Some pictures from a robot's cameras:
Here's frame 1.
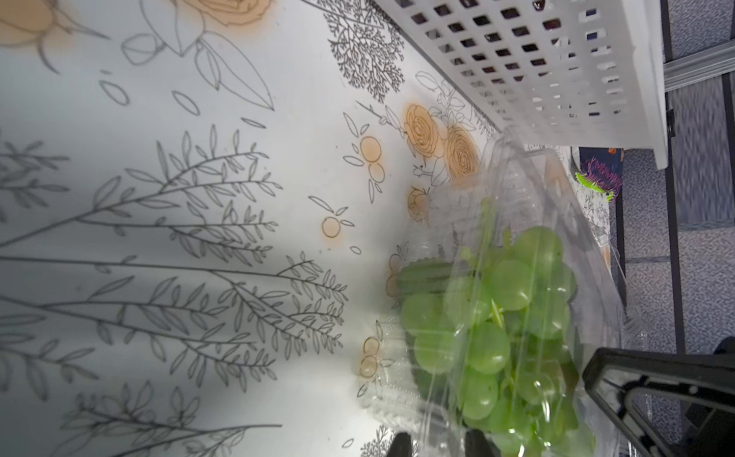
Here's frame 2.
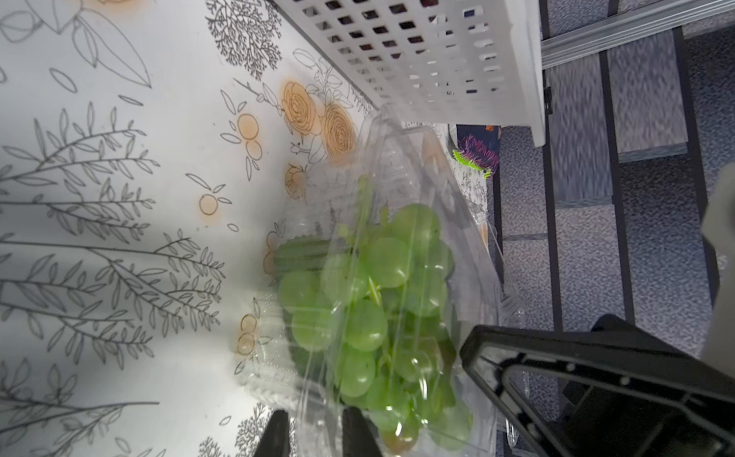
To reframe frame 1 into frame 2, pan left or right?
right

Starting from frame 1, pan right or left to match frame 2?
right

